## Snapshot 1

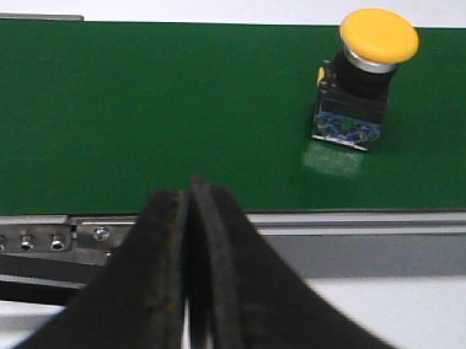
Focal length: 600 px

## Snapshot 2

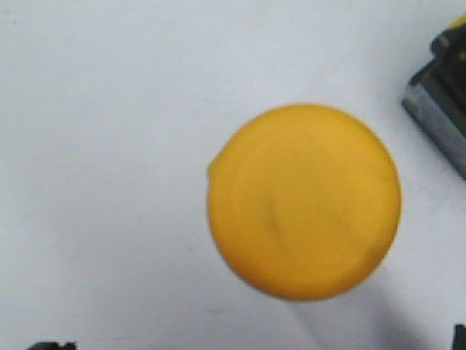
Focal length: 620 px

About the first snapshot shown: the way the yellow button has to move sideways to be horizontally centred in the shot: left.
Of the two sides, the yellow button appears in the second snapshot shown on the right.
